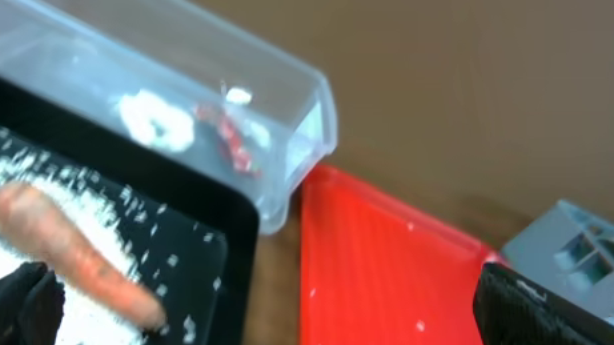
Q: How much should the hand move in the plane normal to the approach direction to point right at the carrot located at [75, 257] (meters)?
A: Left: 0.111 m; down: 0.102 m.
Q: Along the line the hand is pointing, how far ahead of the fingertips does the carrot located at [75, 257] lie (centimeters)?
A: About 12.0 cm.
